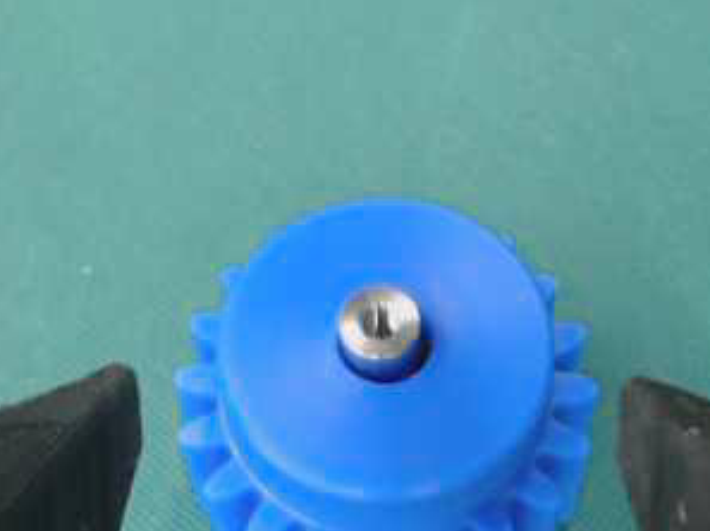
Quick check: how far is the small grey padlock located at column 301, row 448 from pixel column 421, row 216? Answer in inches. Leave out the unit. no small grey padlock visible
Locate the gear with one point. column 381, row 448
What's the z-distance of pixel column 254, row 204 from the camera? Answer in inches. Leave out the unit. 11.4
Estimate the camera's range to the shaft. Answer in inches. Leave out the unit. 8.7
